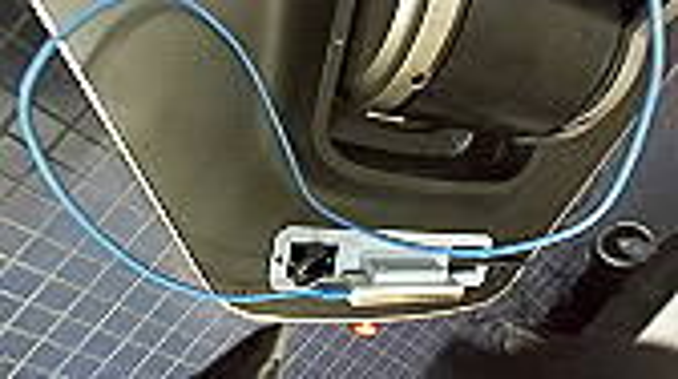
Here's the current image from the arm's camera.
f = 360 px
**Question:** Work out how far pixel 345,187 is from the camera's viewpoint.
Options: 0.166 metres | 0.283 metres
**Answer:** 0.283 metres

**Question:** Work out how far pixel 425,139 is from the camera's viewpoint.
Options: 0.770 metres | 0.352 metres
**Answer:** 0.352 metres

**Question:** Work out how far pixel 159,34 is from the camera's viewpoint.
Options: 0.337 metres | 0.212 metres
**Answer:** 0.212 metres

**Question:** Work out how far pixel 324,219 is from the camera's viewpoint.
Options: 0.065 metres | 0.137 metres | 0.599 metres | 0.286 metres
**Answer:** 0.286 metres

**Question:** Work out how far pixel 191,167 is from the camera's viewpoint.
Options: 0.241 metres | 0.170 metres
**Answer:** 0.241 metres

